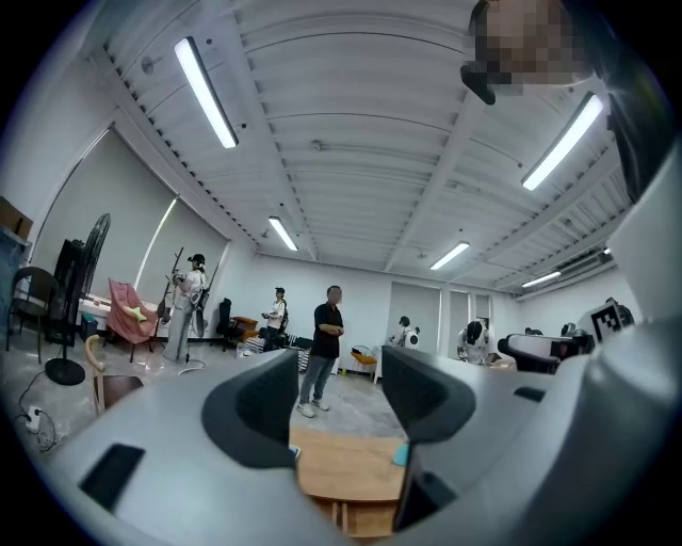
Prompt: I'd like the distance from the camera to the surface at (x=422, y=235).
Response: 260.8 centimeters

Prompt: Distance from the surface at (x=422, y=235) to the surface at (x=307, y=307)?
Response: 303.5 centimeters

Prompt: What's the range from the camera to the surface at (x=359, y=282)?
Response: 412.2 centimeters

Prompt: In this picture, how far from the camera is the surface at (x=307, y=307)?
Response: 392.3 centimeters

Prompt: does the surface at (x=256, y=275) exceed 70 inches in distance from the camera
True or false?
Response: True

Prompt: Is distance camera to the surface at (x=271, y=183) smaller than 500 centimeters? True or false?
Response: True

